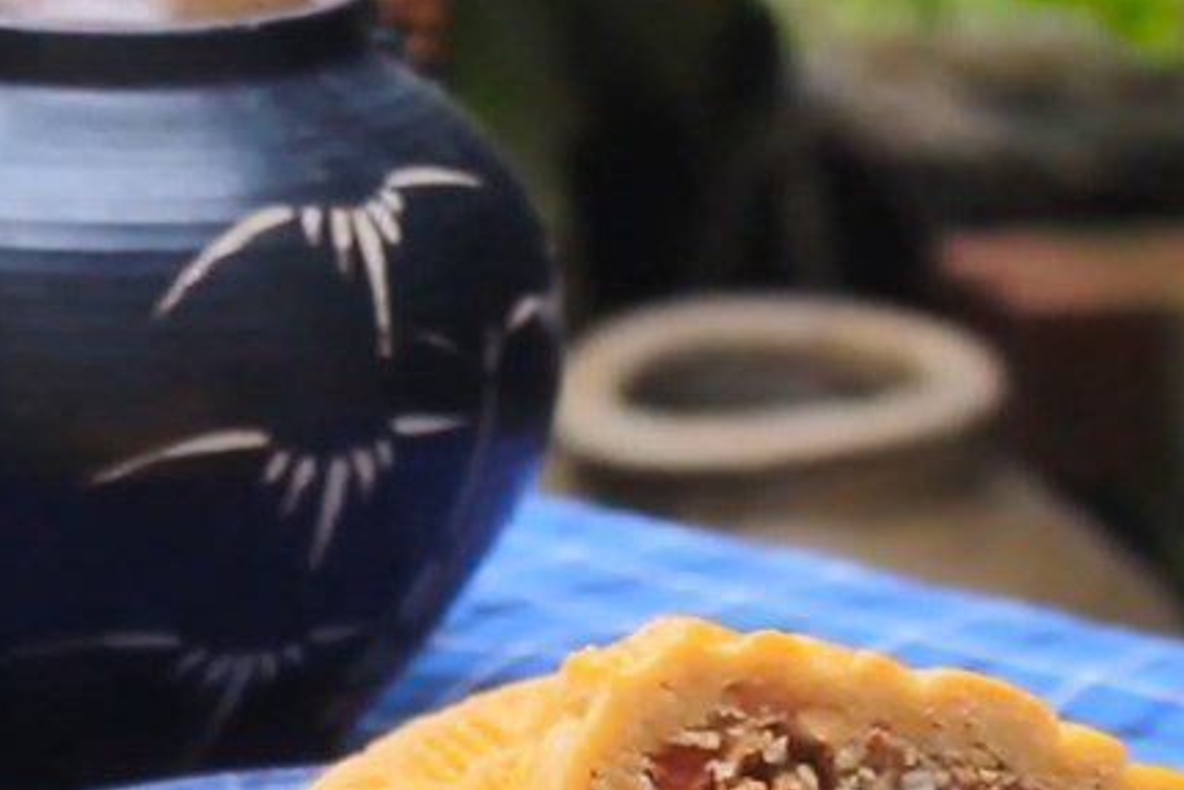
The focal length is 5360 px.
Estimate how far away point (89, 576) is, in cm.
78.9
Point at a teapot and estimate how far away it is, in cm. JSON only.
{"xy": [83, 221], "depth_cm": 78.6}
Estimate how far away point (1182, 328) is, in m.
1.65
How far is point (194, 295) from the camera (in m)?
0.78
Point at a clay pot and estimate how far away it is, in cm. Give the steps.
Pixel: (832, 444)
Edges: (574, 356), (1179, 609)
Size in the image = √((1179 − 574)² + (609 − 356)²) = 656 px
Physical size ≈ 15.9 cm
Depth = focal length × physical size / size in the image = 5360 × 15.9 / 656 = 129.9 cm
